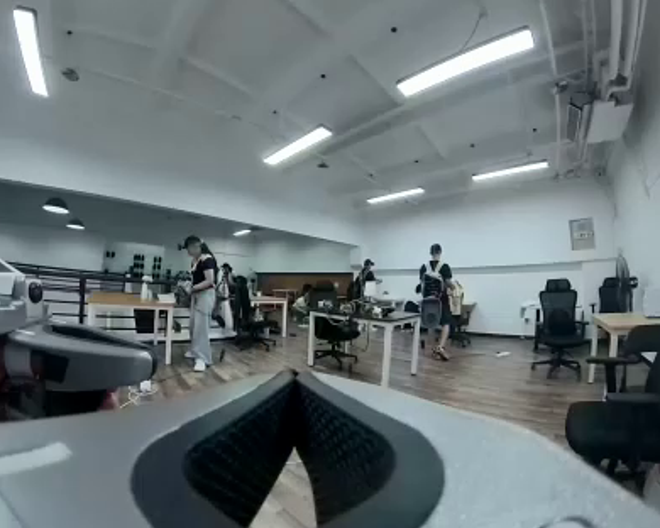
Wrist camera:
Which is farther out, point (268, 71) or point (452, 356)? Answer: point (452, 356)
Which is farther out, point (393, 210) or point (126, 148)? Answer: point (393, 210)
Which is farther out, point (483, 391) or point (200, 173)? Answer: point (200, 173)
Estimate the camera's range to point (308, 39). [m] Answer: 2.24
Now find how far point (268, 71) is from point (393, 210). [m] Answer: 4.71
